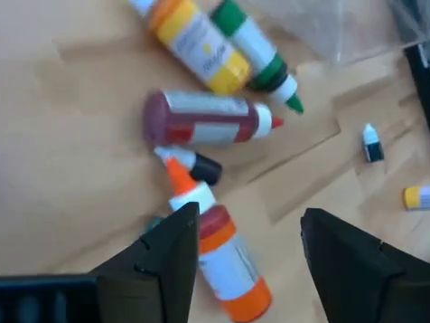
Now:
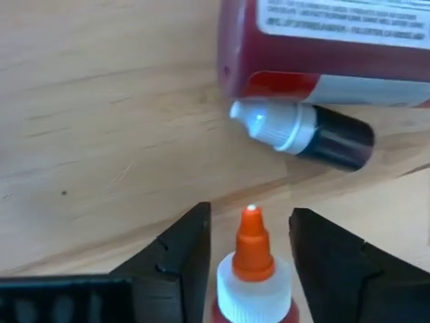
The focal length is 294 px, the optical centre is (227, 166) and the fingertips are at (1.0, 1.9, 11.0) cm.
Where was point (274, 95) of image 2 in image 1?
[176, 142]
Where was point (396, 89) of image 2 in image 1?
[222, 132]
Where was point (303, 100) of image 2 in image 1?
[189, 142]
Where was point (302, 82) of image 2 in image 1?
[188, 133]
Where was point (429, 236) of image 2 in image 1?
[270, 219]
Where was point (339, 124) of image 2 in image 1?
[205, 159]
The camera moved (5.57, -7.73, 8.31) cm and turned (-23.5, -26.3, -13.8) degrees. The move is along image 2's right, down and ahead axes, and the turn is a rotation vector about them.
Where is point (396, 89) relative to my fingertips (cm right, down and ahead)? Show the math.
Same point in image 1: (222, 132)
Lens distortion: small
With the camera's turn undone = (222, 132) rotated by (23.5, 26.3, 13.8) degrees = (407, 0)
Parallax in y = 0 − 89 = -89 px
Pixels from centre = 0 − 166 = -166 px
Depth = (focal length × move down − pixels from centre × move ahead) / parallax = (294 × (-7.73) − (-166) × 8.31) / (-89) = (-2272.62 − (-1379.46)) / (-89) = -893.16 / (-89) = 10.0 cm
Right of the camera = (x − centre x) × depth / focal length = (396 − 227) × 10.0 / 294 = 5.7 cm
Down from the camera = (y − centre y) × depth / focal length = (89 − 166) × 10.0 / 294 = -2.6 cm
From the fingertips = (right, down, depth) − fingertips = (5.7, -2.6, 10.0) − (1.0, 1.9, 11.0) = (4.7, -4.5, -1.0) cm
Between the fingers? no
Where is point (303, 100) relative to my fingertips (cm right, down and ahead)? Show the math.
Same point in image 1: (189, 142)
Lens distortion: small
With the camera's turn undone = (189, 142) rotated by (23.5, 26.3, 13.8) degrees = (359, 10)
Parallax in y = 10 − 100 = -90 px
Pixels from centre = 10 − 166 = -156 px
Depth = (focal length × move down − pixels from centre × move ahead) / parallax = (294 × (-7.73) − (-156) × 8.31) / (-90) = (-2272.62 − (-1296.36)) / (-90) = -976.26 / (-90) = 10.8 cm
Right of the camera = (x − centre x) × depth / focal length = (303 − 227) × 10.8 / 294 = 2.8 cm
Down from the camera = (y − centre y) × depth / focal length = (100 − 166) × 10.8 / 294 = -2.4 cm
From the fingertips = (right, down, depth) − fingertips = (2.8, -2.4, 10.8) − (1.0, 1.9, 11.0) = (1.8, -4.3, -0.2) cm
Between the fingers? no
